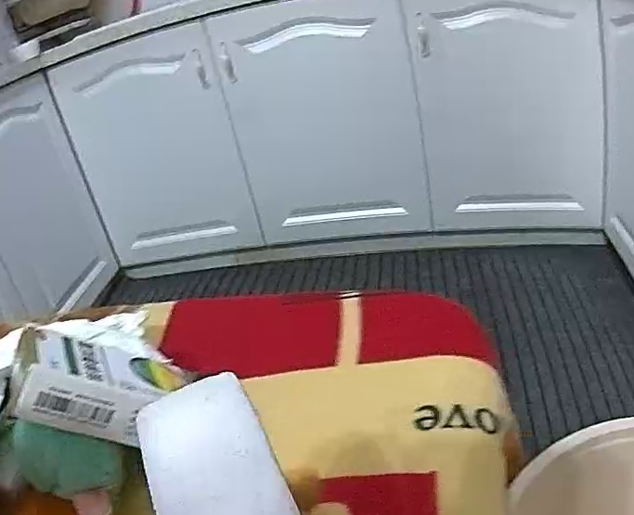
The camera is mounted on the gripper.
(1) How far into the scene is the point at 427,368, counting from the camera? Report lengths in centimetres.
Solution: 31.4
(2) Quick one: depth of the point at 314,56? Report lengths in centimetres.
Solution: 132.3
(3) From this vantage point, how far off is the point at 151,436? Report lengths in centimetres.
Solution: 12.2
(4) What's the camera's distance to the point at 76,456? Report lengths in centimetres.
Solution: 24.0
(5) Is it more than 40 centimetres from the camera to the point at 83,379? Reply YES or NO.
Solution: NO.
